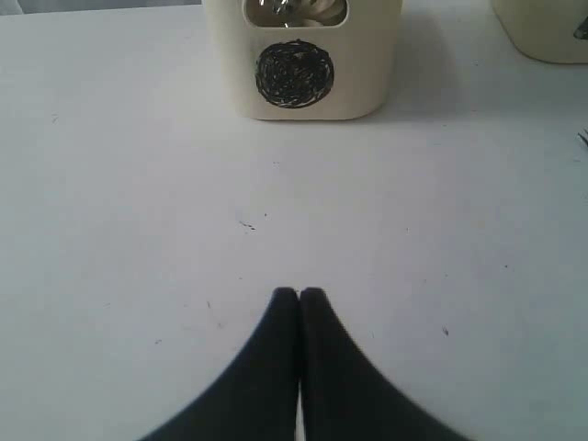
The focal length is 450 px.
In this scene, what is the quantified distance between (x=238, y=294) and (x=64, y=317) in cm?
10.6

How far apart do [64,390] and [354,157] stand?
0.864 ft

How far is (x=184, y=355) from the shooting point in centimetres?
25.7

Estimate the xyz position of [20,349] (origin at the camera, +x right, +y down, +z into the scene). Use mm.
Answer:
(-158, 87, 266)

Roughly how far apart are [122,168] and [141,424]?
225 mm

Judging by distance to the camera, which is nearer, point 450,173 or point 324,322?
point 324,322

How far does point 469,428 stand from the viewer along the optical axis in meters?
0.22

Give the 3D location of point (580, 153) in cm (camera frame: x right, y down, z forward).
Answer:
(23.5, -3.8, 37.4)

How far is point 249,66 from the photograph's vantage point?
381 mm

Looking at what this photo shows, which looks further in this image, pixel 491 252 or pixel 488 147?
pixel 488 147

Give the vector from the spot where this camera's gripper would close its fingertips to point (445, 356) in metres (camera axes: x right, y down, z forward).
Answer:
(0.082, 0.053, 0.129)

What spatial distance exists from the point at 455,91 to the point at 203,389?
14.27 inches

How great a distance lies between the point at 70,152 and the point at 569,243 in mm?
406

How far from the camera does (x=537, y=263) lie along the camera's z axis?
29.4 cm

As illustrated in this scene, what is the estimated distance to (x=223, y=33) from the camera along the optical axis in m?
0.37

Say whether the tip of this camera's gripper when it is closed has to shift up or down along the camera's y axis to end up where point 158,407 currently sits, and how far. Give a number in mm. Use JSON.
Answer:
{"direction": "down", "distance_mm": 76}

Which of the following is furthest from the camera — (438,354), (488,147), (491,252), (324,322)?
(488,147)

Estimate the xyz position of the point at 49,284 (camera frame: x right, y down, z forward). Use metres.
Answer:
(-0.160, 0.055, 0.300)

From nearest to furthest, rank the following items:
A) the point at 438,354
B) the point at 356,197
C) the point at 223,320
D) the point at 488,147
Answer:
the point at 438,354
the point at 223,320
the point at 356,197
the point at 488,147

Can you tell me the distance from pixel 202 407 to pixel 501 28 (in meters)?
0.60

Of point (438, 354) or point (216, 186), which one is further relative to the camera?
point (216, 186)

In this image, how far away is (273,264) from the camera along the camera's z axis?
30.3 centimetres

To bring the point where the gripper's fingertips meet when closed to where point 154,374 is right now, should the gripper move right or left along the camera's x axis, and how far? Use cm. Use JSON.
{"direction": "left", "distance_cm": 7.7}

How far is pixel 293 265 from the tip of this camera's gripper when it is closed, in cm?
18.2

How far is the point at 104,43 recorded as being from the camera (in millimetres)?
576

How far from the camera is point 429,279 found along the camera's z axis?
28.8 centimetres

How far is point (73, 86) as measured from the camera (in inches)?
19.70
